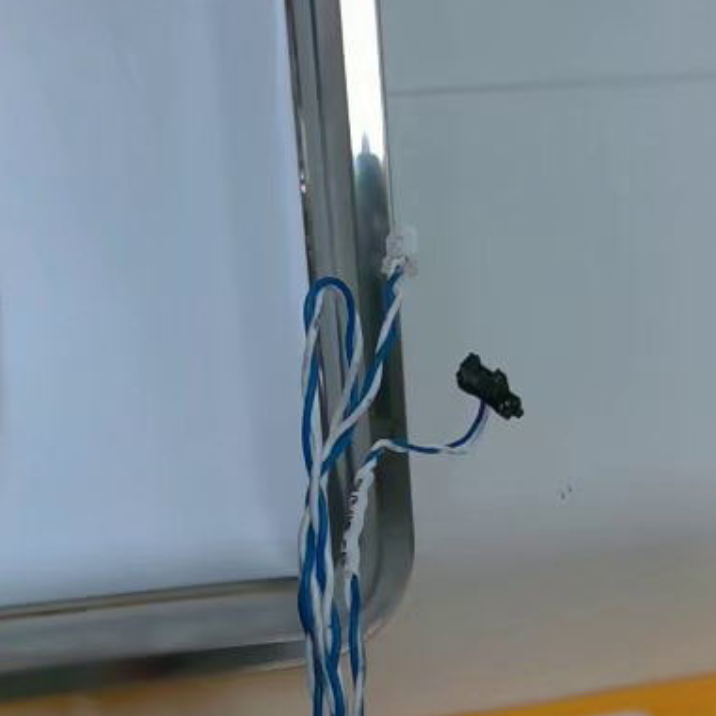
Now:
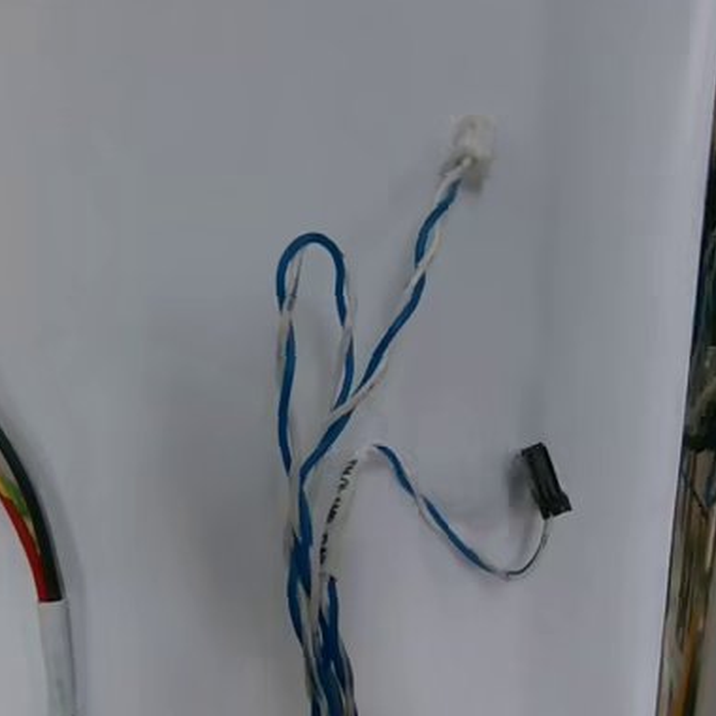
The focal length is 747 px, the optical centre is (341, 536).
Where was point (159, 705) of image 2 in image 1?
[43, 374]
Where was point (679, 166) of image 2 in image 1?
[280, 79]
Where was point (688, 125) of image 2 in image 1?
[281, 61]
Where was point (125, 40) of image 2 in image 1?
[21, 14]
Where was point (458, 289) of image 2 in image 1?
[187, 134]
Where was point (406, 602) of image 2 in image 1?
[177, 303]
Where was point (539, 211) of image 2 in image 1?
[221, 98]
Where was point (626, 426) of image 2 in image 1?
[276, 203]
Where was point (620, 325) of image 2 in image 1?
[266, 152]
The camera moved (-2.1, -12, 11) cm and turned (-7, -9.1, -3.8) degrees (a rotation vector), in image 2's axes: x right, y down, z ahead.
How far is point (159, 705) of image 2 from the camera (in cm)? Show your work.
Match in image 1: (43, 374)
Lens distortion: small
Corrected for the turn = (43, 374) rotated by (7, 9.1, 3.8) degrees = (180, 270)
Disparity in y = 270 - 705 = -435 px
Pixels from centre = 270 - 536 = -266 px
Depth = (focal length * move down - pixels from centre * move ahead) / disparity = (747 * (-12) - (-266) * 11) / (-435) = (-8964 - (-2926)) / (-435) = -6038 / (-435) = 13.9 cm
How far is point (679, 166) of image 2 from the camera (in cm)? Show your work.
Match in image 1: (280, 79)
Lens distortion: small
Corrected for the turn = (280, 79) rotated by (7, 9.1, 3.8) degrees = (435, -58)
Disparity in x = 435 - 679 = -244 px
Pixels from centre = 435 - 341 = 94 px
Depth = (focal length * move right - pixels from centre * move ahead) / disparity = (747 * (-2.1) - 94 * 11) / (-244) = (-1568.7 - 1034) / (-244) = -2602.7 / (-244) = 10.7 cm
